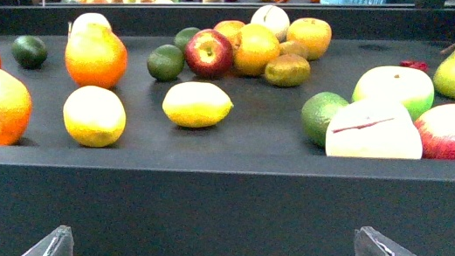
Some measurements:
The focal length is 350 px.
How wide is the apple at [209, 51], for grasping purposes, in centimeters? Format: JSON
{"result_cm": 8.1}
Estimate how far from the lens the lemon at [93, 113] is. Report lengths in centimeters. Format: JSON
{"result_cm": 36.0}
Estimate the distance between the camera and the apple at [209, 51]. Report lengths in centimeters. Format: JSON
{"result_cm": 56.9}
